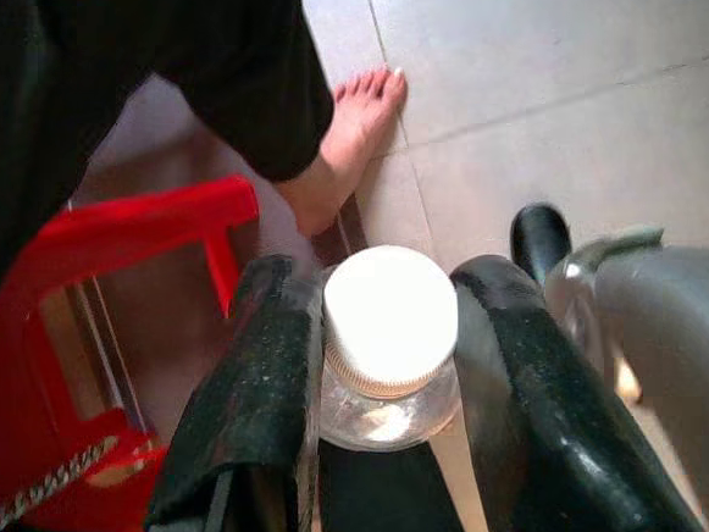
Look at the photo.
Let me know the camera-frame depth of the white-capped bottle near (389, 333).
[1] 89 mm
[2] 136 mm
[1] 89 mm
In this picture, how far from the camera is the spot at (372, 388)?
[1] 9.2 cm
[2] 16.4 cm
[1] 9.2 cm
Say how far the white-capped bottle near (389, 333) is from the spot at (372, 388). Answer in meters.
0.011 m.
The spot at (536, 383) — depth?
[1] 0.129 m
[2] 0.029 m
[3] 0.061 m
[3] 0.061 m
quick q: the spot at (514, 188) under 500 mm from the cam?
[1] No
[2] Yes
[1] No
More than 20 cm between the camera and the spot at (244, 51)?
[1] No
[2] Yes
[2] Yes
